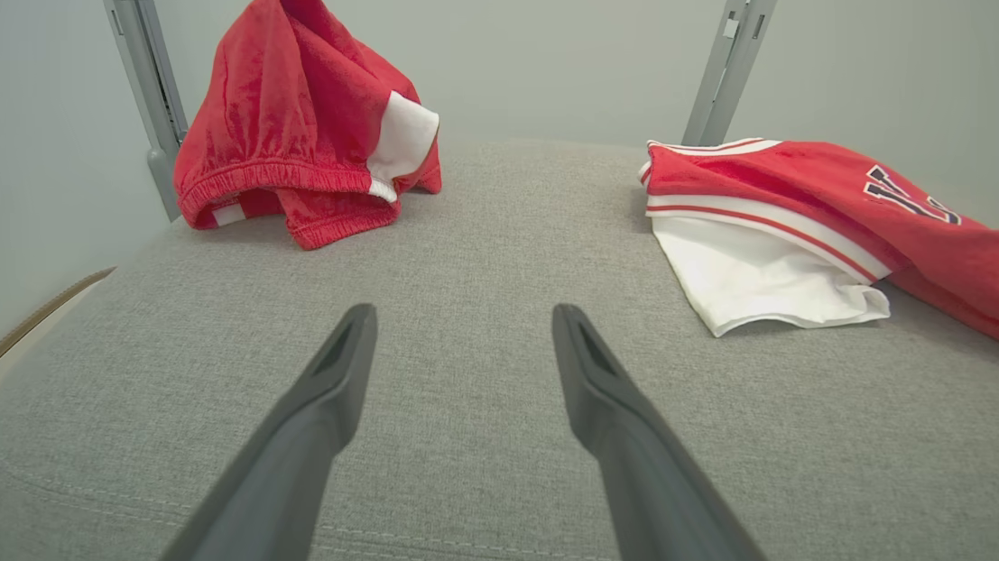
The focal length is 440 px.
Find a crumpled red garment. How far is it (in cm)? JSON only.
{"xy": [296, 118], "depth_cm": 26.8}
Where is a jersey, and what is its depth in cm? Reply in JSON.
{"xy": [776, 190], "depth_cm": 28.9}
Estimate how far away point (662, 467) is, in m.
0.063
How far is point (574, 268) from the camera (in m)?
0.296
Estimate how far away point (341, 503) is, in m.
0.195
